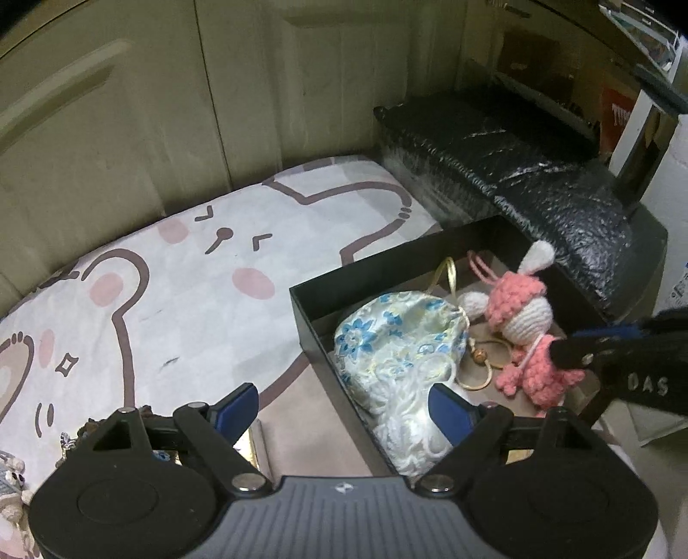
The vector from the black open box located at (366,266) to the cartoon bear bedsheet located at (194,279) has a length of 17.5 cm.
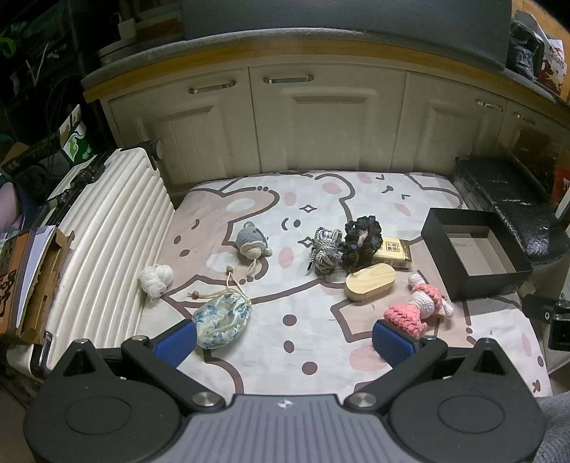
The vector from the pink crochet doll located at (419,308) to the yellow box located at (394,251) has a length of 12.6 cm.
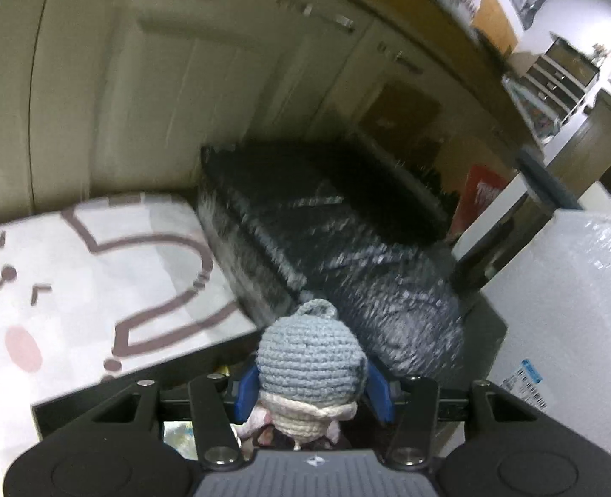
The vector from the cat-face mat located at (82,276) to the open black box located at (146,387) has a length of 21.4 cm.
